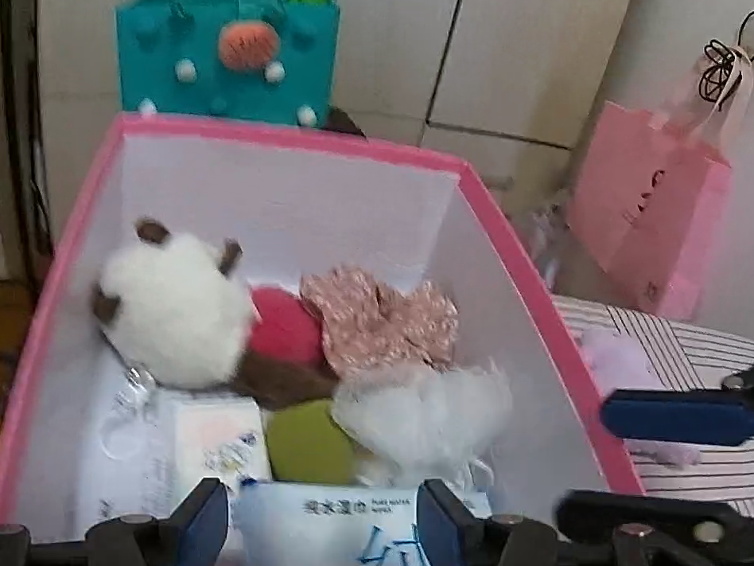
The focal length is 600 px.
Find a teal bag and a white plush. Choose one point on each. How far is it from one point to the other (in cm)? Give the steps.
Teal bag: at (241, 49), depth ≈ 69.1 cm
White plush: at (184, 319), depth ≈ 27.3 cm
Offset across the image ≈ 37.6 cm
Depth offset = 69.1 − 27.3 = 41.8 cm
Straight-line distance = √(offset across the image² + depth offset²) = √(37.6² + 41.8²) = 56.2 cm
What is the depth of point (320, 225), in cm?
35.3
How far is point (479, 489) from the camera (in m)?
0.277
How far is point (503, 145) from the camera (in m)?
1.104
